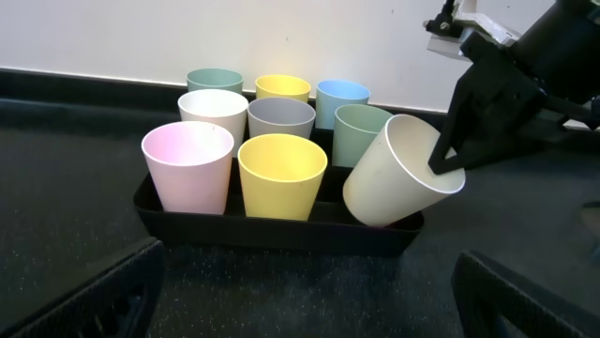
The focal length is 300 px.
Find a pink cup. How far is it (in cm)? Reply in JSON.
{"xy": [186, 146], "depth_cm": 28.3}
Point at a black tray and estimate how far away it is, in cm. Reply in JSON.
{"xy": [332, 234], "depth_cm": 26.0}
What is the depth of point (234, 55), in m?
0.441
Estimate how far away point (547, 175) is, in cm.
46.7
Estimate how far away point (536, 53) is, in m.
0.171
